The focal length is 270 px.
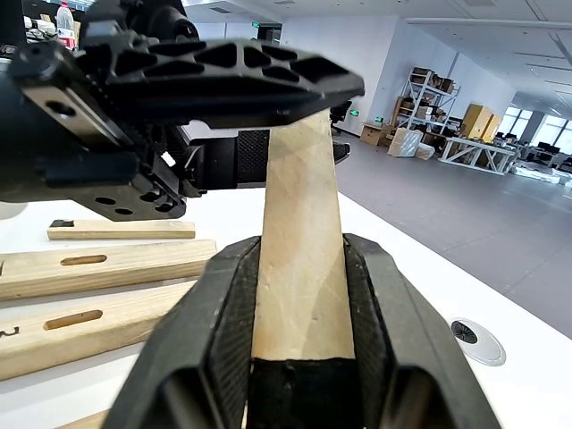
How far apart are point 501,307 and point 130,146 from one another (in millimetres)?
436

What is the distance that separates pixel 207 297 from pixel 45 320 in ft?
0.648

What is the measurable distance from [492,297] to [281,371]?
1.349 ft

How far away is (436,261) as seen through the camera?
428mm

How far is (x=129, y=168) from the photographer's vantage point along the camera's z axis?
0.100 metres

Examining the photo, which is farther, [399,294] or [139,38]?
[139,38]

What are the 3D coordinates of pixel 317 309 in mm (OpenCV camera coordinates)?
(6, 23, 76)

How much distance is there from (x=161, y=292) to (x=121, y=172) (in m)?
0.165

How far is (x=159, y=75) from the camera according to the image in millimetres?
89

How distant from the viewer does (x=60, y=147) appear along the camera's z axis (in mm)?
98

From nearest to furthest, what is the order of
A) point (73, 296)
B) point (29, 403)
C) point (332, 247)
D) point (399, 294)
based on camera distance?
point (399, 294)
point (332, 247)
point (29, 403)
point (73, 296)

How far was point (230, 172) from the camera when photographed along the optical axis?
16.1 cm

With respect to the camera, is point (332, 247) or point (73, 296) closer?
point (332, 247)

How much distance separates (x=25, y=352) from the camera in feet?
0.531

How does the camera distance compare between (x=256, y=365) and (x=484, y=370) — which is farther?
(x=484, y=370)

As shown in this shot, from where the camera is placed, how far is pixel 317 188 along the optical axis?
0.100m

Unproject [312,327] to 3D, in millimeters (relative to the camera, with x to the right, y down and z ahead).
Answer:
(4, 27, 74)

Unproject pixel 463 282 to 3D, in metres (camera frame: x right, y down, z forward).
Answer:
(0.239, 0.079, 0.390)

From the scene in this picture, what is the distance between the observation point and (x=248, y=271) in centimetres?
7.8

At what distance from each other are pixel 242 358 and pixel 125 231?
0.309m

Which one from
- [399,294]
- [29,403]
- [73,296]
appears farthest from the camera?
[73,296]

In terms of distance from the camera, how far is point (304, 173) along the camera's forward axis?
10.2 centimetres

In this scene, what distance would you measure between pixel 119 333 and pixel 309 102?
0.673ft
